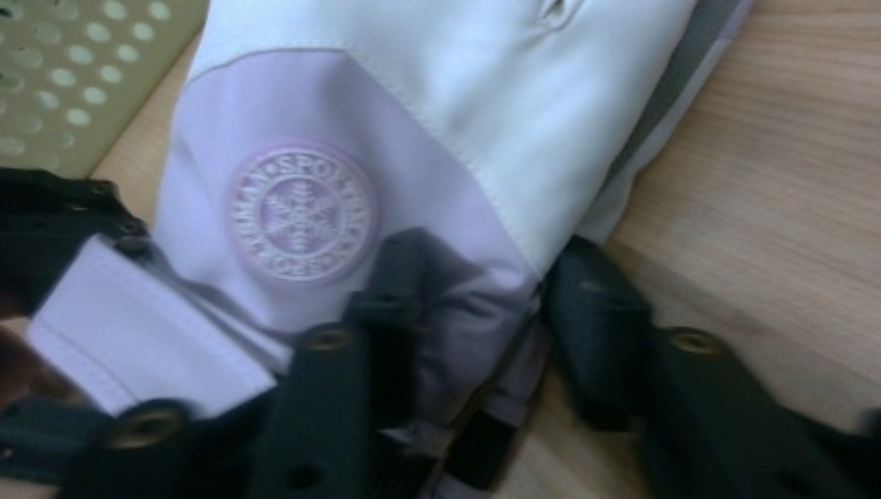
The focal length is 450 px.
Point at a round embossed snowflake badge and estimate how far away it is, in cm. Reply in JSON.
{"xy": [304, 223], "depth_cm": 8.9}
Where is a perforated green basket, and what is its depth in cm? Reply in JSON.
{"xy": [90, 50], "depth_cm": 23.8}
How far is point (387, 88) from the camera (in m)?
0.088
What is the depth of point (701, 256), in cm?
10.9
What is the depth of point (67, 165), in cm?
25.5
